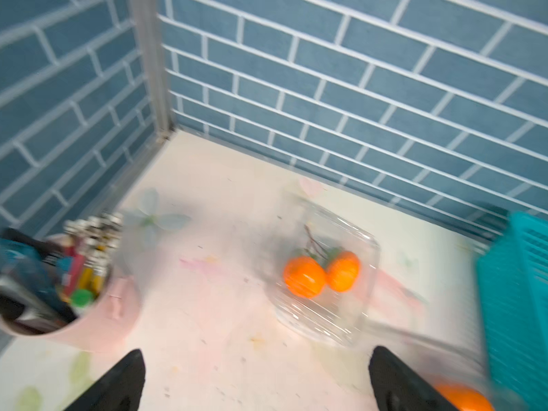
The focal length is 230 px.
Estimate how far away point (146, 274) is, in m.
0.347
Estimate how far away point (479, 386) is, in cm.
33.7
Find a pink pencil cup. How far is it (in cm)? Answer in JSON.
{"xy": [101, 328], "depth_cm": 23.9}
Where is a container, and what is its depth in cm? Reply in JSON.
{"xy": [327, 317], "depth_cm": 35.4}
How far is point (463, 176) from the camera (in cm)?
41.9
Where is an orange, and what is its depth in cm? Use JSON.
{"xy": [304, 274], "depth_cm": 33.0}
